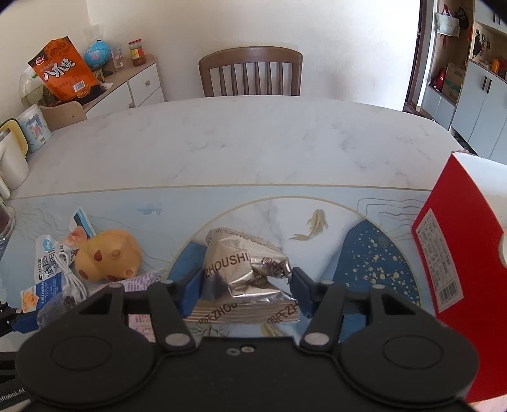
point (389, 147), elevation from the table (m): 0.000
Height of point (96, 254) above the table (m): 0.045
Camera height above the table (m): 0.194
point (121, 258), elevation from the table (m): 0.039
